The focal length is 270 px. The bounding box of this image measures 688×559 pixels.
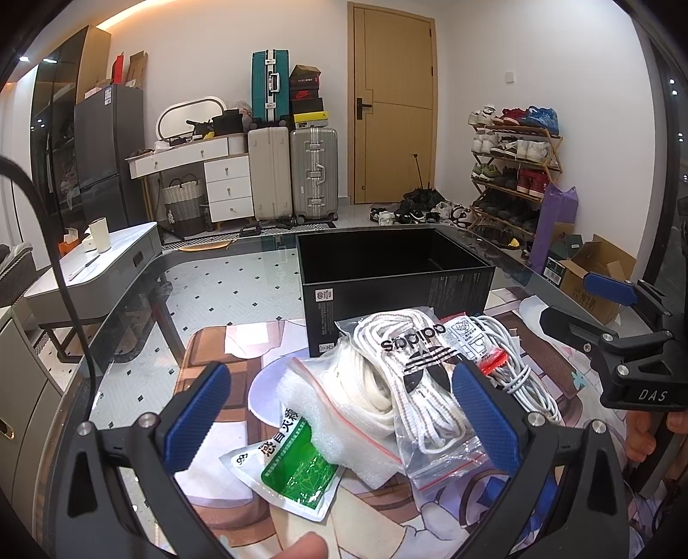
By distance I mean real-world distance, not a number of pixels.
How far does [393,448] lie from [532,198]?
5.332ft

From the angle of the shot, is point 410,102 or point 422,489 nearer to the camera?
point 422,489

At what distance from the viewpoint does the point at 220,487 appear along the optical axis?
4.55 inches

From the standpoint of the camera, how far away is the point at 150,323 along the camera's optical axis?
0.284 metres

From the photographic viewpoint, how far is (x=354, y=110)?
200.4 centimetres

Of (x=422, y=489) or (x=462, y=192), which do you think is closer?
(x=422, y=489)

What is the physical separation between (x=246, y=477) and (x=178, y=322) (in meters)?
0.238

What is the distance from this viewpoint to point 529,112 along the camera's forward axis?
104.1 cm

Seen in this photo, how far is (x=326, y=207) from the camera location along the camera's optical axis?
1932 millimetres

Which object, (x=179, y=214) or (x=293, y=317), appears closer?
(x=293, y=317)

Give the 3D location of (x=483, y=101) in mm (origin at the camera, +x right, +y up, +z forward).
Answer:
(1145, 1490, 1521)

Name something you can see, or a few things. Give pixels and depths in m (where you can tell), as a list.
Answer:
- coiled white cable (522, 378)
- green sachet (292, 464): 0.127 m

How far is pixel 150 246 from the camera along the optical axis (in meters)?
0.930

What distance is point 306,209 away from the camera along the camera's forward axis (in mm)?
1909

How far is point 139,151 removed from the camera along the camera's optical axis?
1.396 meters

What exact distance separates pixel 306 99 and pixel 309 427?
6.840ft

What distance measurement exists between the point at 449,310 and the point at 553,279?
4.413 ft

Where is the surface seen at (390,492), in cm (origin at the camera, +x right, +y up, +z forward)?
(2.9, -12.4, 12.0)
